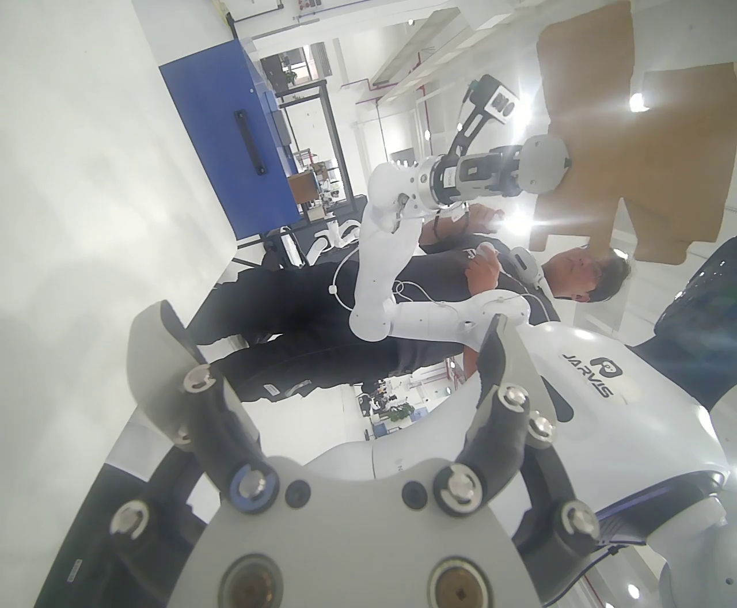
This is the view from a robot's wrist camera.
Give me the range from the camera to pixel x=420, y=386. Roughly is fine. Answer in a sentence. The distance between the camera and pixel x=420, y=386 comes out to 642 centimetres.
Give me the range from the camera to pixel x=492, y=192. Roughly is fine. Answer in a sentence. The distance between the camera and pixel x=492, y=192 comes out to 33 centimetres.
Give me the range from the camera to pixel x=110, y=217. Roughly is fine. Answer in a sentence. The distance between the camera and pixel x=110, y=217 comes out to 28 centimetres.
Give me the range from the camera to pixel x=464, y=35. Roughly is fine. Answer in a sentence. The distance between the camera and pixel x=464, y=35 comes out to 469 centimetres.
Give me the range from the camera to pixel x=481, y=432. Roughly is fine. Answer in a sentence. The distance between the camera and pixel x=481, y=432 comes out to 7 centimetres.
